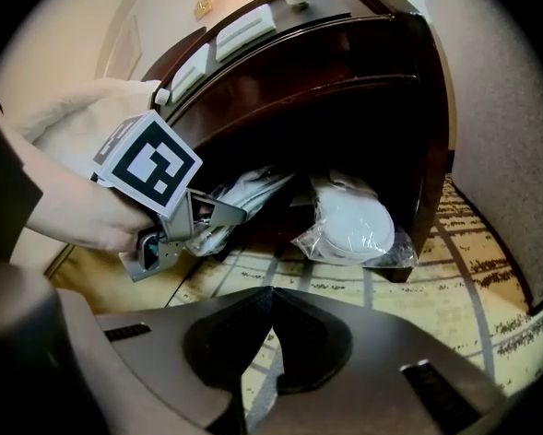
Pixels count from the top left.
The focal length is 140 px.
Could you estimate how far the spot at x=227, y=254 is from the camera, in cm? Its depth is about 43.0 cm.
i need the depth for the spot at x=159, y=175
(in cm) About 8.1 cm from the camera.
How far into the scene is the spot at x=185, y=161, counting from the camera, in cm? Its depth is about 9.5 cm.
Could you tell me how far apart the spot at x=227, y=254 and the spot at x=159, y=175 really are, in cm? Roughly 38.5 cm.
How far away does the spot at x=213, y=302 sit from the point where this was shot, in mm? About 75 mm from the camera.
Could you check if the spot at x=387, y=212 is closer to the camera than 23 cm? yes
